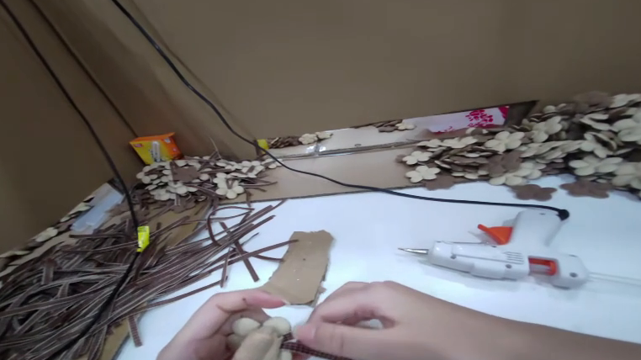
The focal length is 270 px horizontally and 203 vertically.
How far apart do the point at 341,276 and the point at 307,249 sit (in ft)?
0.199

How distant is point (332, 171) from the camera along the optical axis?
48.2 centimetres

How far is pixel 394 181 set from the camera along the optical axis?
42.3cm

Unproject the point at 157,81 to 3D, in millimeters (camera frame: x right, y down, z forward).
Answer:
(-273, -212, 487)

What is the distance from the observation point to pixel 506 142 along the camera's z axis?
1.356 ft

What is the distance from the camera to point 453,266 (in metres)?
0.231

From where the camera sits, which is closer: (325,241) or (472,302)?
(472,302)

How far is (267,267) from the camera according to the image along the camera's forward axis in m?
0.278

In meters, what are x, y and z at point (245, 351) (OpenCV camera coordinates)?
(-0.041, 0.125, 0.124)

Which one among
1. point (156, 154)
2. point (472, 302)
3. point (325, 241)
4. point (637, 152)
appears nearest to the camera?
point (472, 302)

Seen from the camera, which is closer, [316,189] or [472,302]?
[472,302]

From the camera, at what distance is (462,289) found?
21.6 cm

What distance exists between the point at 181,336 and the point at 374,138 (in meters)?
0.575

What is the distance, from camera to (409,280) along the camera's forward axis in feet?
0.766

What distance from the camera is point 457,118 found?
584 mm

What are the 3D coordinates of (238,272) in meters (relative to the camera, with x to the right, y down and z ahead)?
(-0.092, 0.137, 0.275)

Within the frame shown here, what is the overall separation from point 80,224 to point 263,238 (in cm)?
34.2

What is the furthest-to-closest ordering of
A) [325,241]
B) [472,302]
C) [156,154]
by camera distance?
[156,154], [325,241], [472,302]

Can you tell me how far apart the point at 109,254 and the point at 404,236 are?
1.217 feet

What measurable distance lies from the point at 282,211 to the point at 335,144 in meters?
0.294

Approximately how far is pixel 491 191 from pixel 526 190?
0.118ft

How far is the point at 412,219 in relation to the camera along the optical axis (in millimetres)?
328
